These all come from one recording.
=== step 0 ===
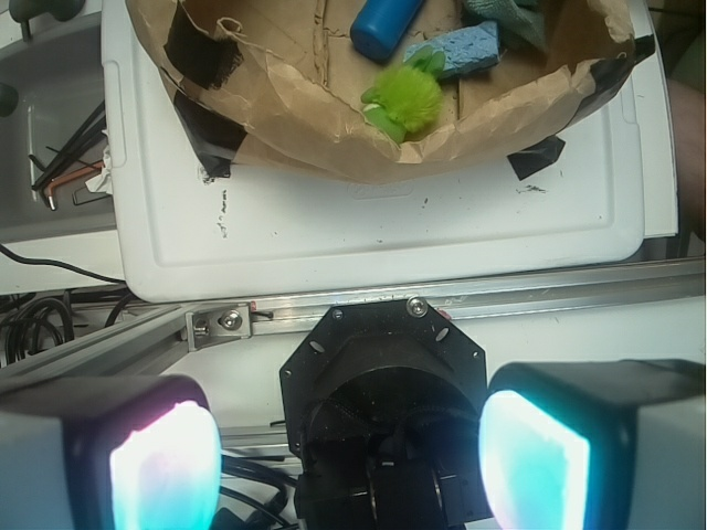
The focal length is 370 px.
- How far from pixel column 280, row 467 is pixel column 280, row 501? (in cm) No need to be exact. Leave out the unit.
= 3
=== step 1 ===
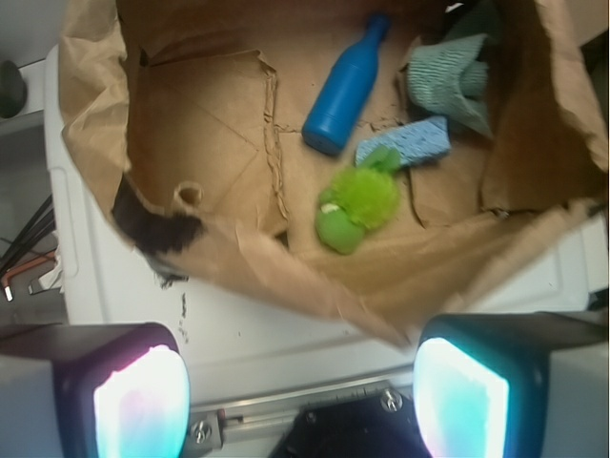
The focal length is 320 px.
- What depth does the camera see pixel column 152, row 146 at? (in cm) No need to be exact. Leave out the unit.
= 25
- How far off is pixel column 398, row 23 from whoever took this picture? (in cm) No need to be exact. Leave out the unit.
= 24
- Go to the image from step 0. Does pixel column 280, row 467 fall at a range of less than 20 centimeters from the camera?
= No
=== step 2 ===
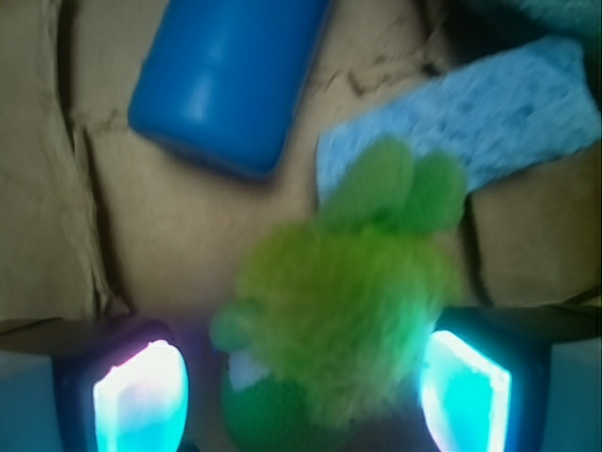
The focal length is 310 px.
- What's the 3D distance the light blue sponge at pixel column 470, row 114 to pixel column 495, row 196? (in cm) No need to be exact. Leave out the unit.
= 3
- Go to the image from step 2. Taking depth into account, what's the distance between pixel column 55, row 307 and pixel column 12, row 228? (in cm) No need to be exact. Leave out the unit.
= 3
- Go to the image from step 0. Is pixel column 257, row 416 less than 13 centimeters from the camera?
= No
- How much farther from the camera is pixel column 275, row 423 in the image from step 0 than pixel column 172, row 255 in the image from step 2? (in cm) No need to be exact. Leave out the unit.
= 19
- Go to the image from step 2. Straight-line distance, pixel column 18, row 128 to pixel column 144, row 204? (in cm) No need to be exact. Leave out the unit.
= 5
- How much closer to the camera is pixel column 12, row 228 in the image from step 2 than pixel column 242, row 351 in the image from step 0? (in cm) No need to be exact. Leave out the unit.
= 19
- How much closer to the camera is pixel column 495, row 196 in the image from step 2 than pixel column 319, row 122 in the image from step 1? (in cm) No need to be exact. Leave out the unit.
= 13
